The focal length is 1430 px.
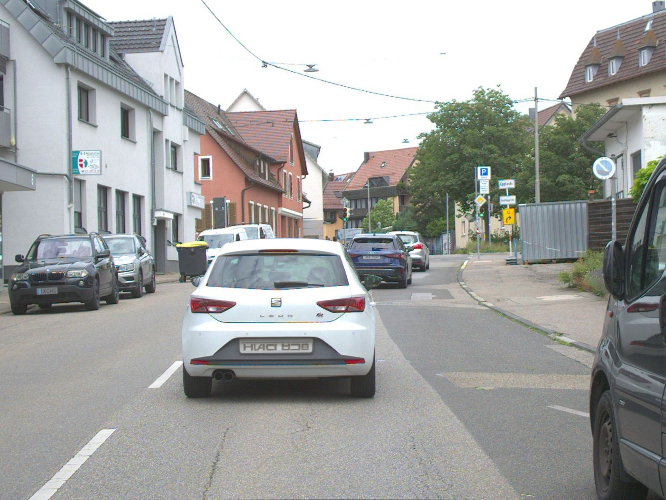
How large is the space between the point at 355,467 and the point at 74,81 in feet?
126

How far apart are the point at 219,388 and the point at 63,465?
349 cm

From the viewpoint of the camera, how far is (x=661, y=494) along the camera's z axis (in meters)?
6.82

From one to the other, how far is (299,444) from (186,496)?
1.98 meters

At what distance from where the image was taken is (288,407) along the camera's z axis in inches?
483

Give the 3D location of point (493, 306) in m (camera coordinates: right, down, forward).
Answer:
(3.30, 1.14, 29.24)

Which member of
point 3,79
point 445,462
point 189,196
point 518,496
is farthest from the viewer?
point 189,196

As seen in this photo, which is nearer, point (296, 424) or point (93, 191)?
point (296, 424)

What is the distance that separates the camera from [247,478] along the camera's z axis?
8.70 m

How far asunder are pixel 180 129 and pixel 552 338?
135ft

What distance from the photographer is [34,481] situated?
8.80 m

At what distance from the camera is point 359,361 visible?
39.3 feet

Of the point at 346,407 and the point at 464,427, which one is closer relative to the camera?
the point at 464,427

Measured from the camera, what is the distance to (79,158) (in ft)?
151

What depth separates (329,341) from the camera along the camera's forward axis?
468 inches

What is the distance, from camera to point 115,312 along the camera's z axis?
28.4 meters

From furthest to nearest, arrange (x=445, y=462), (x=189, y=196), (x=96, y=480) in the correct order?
(x=189, y=196), (x=445, y=462), (x=96, y=480)

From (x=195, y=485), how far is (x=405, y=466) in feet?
5.13

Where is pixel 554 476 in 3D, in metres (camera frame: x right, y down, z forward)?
(1.41, 1.43, 9.07)

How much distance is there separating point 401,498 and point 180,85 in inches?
2119

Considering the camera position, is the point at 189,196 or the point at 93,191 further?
the point at 189,196

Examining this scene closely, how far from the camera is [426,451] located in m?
9.90

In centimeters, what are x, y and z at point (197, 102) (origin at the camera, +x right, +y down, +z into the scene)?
(-600, -652, 6334)
